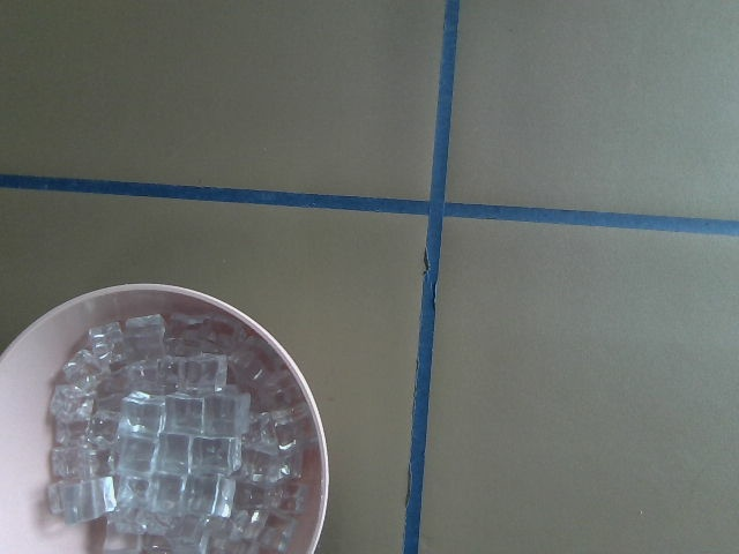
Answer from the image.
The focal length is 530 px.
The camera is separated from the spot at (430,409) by thirty-seven centimetres.
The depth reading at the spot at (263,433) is thirty-two centimetres.
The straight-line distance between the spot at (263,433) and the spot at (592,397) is twenty-two centimetres.
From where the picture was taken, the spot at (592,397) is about thirty-six centimetres away.
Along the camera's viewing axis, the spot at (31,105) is forty centimetres out.
